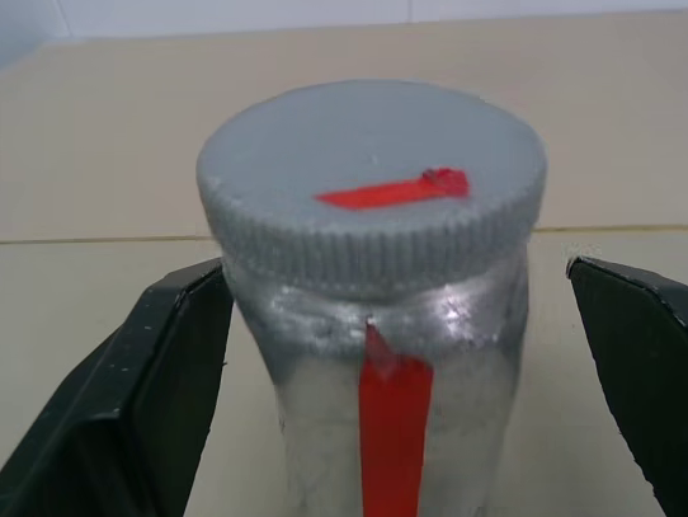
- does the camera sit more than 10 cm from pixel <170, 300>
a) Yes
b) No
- b
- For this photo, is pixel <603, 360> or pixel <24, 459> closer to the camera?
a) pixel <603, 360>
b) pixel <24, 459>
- b
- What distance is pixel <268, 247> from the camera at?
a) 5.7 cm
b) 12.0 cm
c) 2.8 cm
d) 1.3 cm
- a
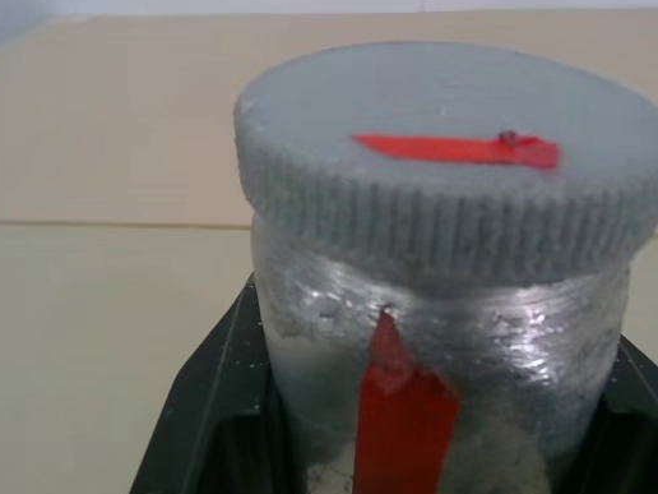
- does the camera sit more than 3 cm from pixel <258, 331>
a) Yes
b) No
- a
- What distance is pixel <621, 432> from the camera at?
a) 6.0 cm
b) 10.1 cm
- a
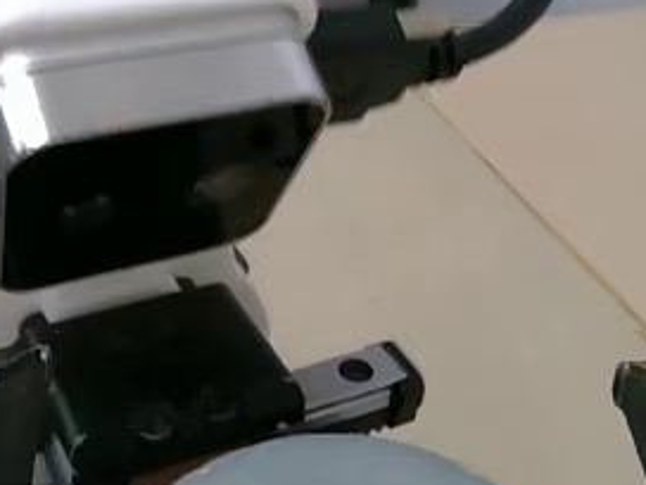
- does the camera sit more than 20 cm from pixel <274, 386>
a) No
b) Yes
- a
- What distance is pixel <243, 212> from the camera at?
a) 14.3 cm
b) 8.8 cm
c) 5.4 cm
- a
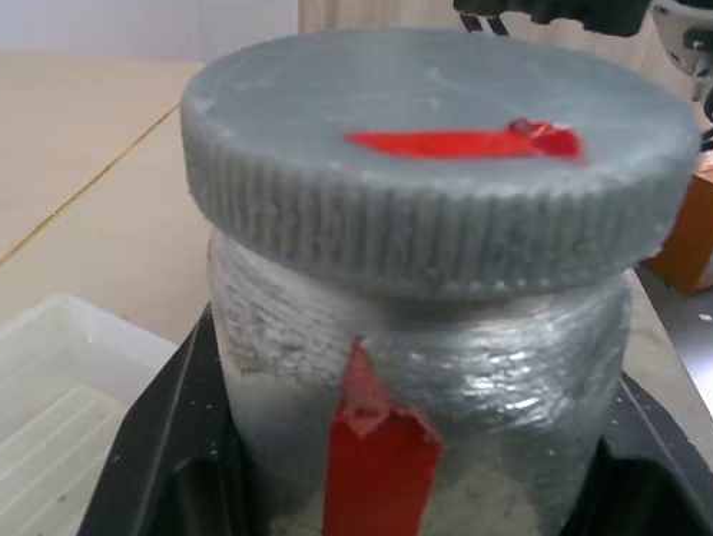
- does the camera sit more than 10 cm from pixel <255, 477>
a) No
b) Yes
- a
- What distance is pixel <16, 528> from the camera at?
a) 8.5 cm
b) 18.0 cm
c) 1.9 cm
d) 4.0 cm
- b
